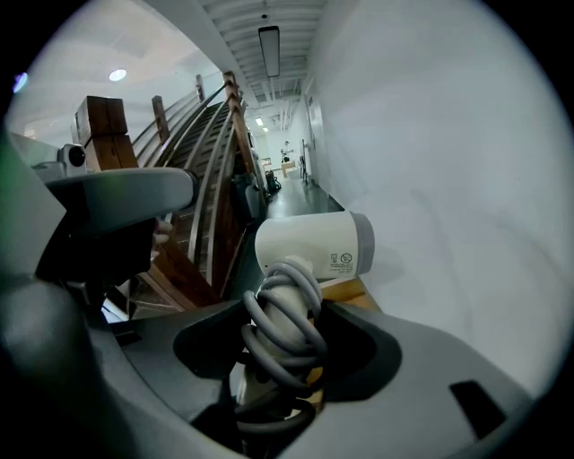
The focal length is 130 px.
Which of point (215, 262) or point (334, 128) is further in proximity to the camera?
point (334, 128)

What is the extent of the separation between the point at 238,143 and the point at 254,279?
7.357 feet

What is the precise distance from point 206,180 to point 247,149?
1600 mm

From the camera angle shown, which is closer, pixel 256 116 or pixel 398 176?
pixel 398 176

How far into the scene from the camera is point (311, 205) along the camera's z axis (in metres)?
2.457

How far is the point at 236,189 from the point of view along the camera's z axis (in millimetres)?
1660

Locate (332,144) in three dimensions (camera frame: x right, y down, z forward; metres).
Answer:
(0.718, -1.367, 1.824)

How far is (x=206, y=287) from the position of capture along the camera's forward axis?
2.101 ft

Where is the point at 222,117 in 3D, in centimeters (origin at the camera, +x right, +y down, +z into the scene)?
(-138.0, -251.5, 226.8)

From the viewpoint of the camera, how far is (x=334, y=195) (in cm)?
231.5

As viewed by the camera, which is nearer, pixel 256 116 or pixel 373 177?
pixel 373 177

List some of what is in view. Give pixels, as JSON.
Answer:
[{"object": "white wall", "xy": [447, 180]}, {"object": "grey cord", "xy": [285, 333]}, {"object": "wooden stair rail", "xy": [237, 106]}, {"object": "hair dryer", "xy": [314, 244]}]

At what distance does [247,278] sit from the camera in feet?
4.158

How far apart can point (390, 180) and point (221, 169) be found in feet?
5.572

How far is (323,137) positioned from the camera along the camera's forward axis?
2.129 meters

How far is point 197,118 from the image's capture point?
2.668m

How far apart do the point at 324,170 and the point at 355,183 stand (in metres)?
1.387

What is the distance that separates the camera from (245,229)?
6.203 feet
